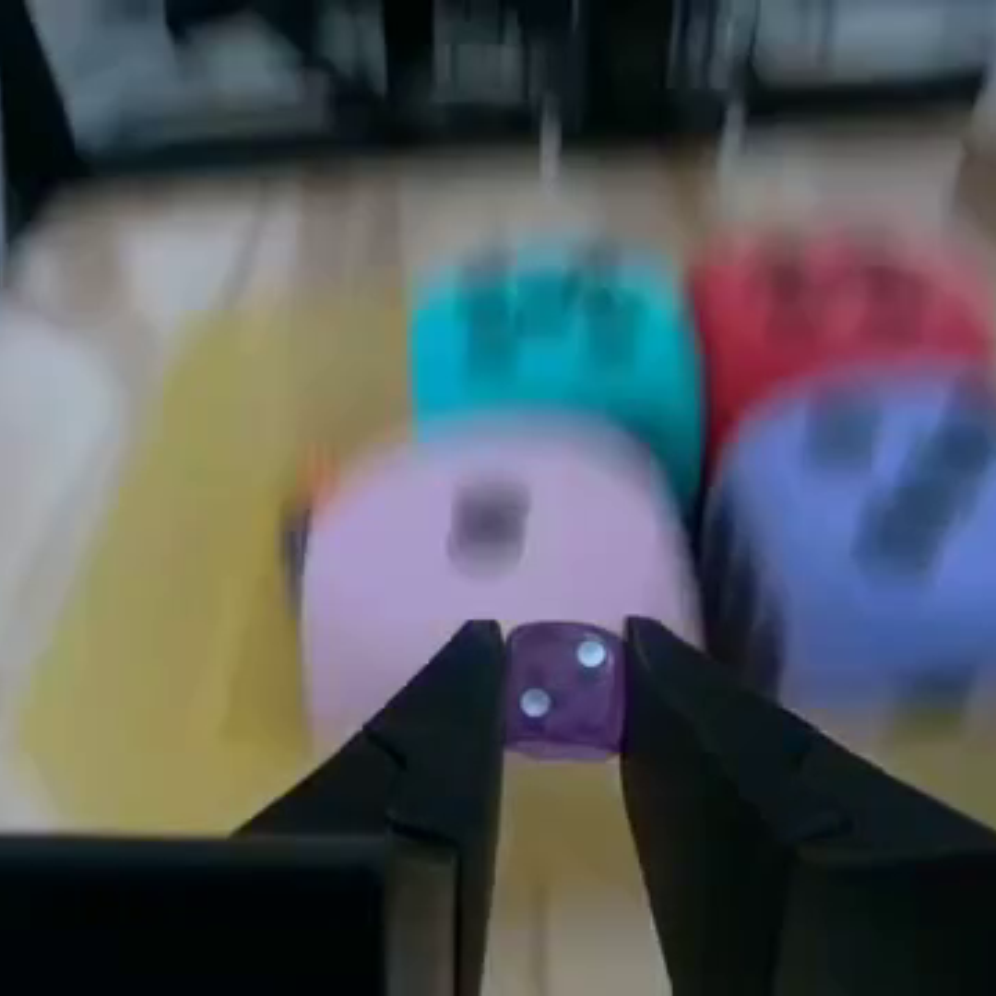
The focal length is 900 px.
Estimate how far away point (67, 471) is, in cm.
35.2
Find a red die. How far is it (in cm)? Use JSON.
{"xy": [839, 305], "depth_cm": 23.9}
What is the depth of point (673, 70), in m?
0.525
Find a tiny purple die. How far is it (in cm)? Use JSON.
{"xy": [560, 690], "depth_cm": 9.9}
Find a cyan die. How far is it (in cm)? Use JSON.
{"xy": [554, 330], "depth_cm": 24.4}
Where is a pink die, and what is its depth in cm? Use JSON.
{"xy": [488, 565], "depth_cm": 18.2}
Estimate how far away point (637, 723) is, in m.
0.092
